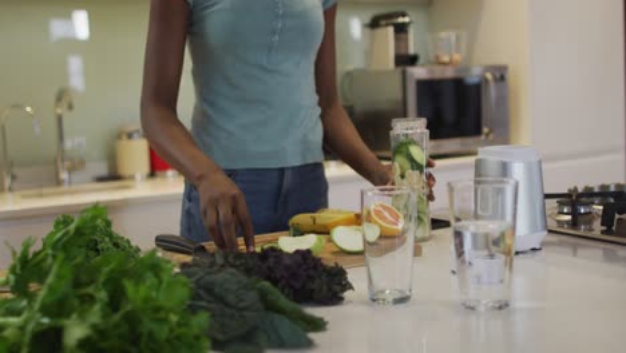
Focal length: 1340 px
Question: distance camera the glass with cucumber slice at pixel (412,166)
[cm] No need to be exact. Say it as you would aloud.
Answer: two hundred ten centimetres

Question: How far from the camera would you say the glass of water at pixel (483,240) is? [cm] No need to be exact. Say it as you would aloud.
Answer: one hundred sixty-nine centimetres

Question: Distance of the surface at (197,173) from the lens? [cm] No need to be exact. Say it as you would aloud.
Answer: two hundred three centimetres

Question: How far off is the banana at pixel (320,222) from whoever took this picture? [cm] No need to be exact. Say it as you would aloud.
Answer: two hundred thirteen centimetres

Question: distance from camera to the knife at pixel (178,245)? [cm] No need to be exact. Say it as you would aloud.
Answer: two hundred four centimetres

